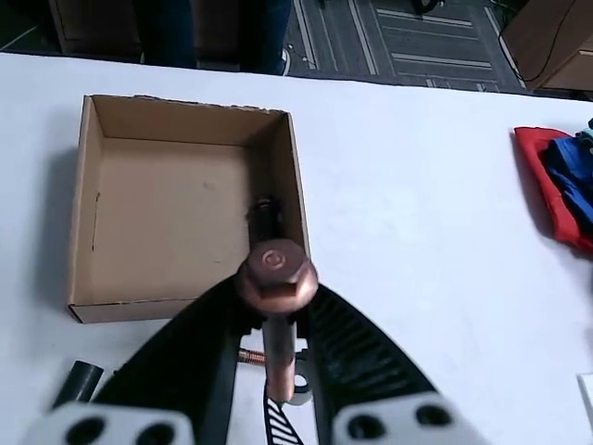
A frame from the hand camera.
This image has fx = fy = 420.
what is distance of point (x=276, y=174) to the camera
Around 39.2 cm.
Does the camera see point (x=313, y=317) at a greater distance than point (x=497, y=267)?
No
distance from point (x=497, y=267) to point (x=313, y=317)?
36.9 cm or so.
